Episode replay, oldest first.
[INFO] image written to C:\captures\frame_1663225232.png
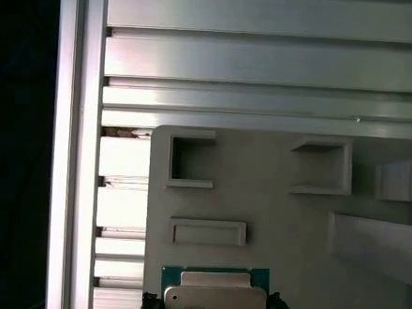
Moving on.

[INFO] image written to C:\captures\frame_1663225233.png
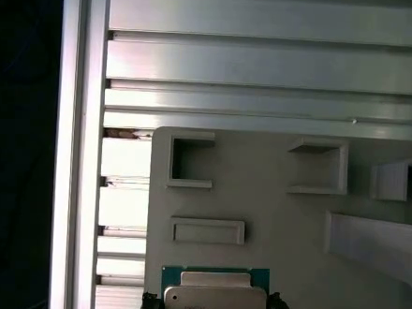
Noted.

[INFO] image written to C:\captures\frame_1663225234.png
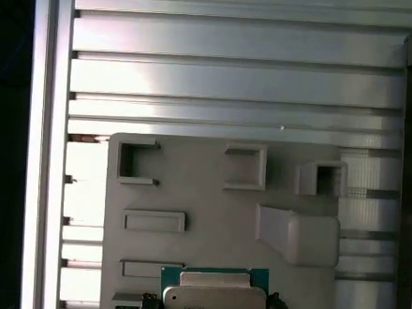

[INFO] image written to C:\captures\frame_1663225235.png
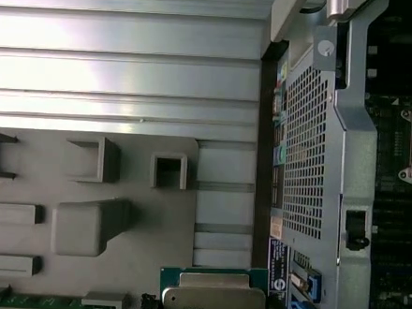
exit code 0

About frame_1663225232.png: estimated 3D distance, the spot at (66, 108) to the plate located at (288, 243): 20.4 centimetres
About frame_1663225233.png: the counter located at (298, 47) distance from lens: 31.4 centimetres
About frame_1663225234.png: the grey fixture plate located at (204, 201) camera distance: 34.3 centimetres
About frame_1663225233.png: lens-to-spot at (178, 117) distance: 30.5 centimetres
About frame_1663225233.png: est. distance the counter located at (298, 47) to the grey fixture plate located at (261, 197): 12.8 centimetres
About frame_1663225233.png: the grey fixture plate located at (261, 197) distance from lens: 29.3 centimetres
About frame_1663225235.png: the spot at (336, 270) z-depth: 18.3 centimetres
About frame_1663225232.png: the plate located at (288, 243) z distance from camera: 28.4 centimetres
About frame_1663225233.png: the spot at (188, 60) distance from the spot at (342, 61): 12.6 centimetres
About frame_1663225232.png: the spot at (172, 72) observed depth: 30.0 centimetres
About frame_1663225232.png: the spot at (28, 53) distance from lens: 115.3 centimetres
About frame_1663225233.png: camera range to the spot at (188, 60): 30.9 centimetres
